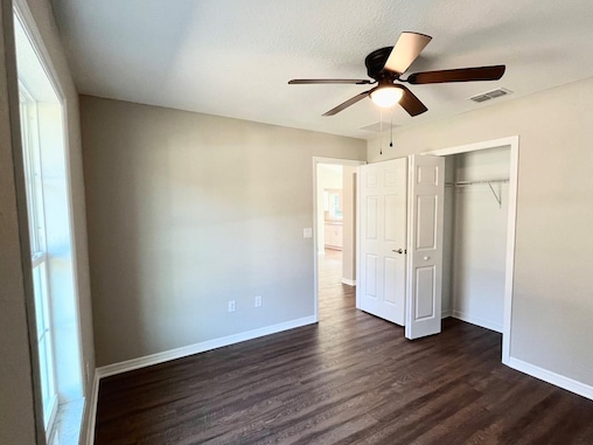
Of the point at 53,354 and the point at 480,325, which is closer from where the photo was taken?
the point at 53,354

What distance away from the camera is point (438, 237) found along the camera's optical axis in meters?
3.52

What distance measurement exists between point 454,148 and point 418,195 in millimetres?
615

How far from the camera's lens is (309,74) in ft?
7.62

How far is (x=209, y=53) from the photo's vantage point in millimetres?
2024

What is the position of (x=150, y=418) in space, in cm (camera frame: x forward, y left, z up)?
(221, 104, -141)

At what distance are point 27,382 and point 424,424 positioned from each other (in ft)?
7.36

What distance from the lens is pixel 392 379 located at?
2.63 m

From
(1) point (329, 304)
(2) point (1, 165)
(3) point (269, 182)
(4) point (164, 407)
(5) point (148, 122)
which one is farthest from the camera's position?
(1) point (329, 304)

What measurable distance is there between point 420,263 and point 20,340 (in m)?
3.35

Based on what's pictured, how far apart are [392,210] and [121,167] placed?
2864mm

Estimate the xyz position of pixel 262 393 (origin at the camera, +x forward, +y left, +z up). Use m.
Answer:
(2.47, 0.27, -1.38)

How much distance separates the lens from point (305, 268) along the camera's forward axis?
152 inches

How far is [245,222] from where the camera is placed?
3.45 metres

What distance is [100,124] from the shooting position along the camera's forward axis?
2.77 metres

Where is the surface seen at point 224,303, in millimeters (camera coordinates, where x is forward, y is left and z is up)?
(3347, 764, -876)

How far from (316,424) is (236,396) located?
709 mm

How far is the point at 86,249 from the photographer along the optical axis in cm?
258

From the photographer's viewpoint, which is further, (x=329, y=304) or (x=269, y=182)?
(x=329, y=304)

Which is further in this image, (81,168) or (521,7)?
(81,168)

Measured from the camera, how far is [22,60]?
1304 millimetres

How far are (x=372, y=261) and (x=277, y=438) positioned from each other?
2523mm

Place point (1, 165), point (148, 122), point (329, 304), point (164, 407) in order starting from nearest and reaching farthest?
point (1, 165), point (164, 407), point (148, 122), point (329, 304)
